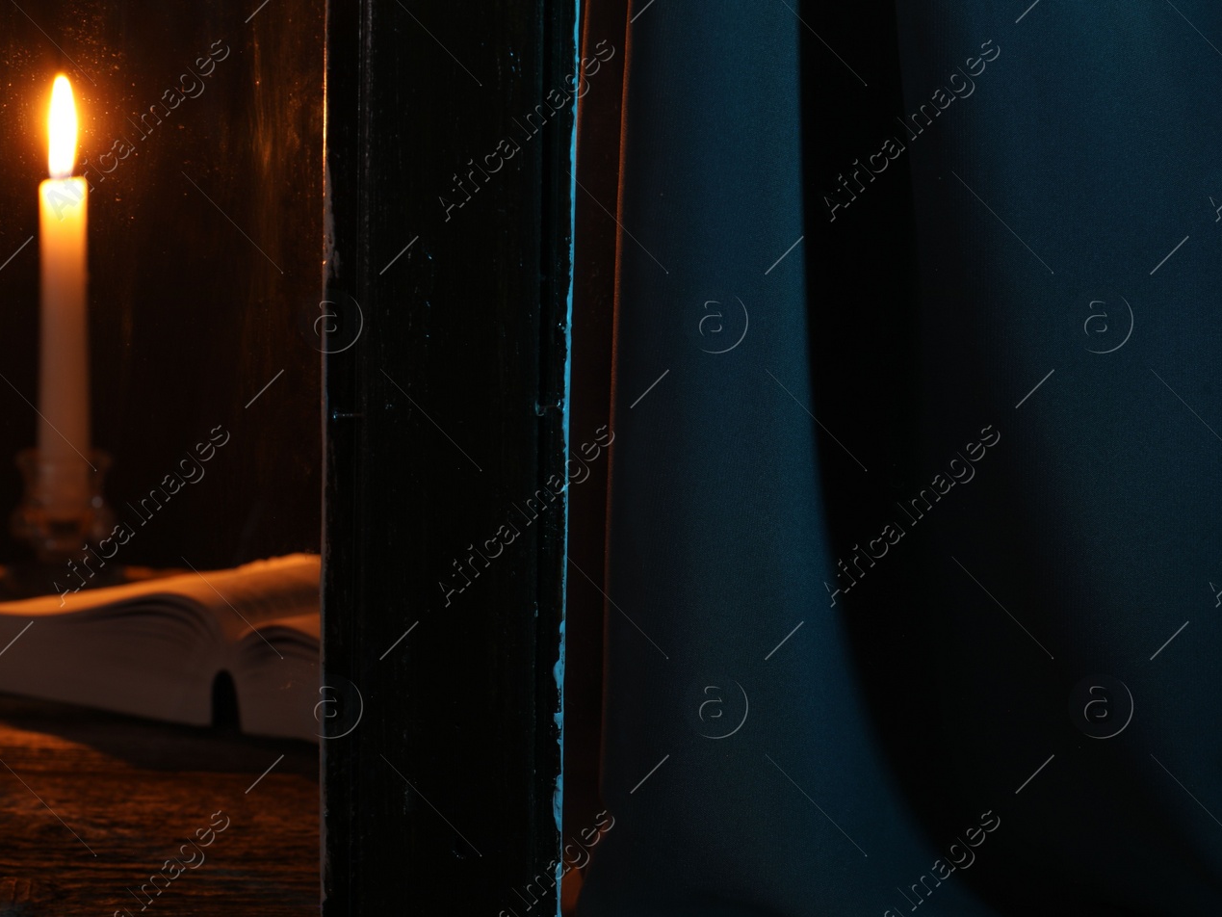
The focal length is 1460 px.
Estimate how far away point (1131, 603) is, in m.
0.47
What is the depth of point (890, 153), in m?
0.50
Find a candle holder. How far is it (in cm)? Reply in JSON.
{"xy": [61, 529], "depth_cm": 68.0}
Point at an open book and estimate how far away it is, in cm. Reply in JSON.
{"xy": [155, 646], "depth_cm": 61.8}
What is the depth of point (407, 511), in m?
0.44
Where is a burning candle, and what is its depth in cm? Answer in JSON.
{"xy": [65, 319], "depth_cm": 60.7}
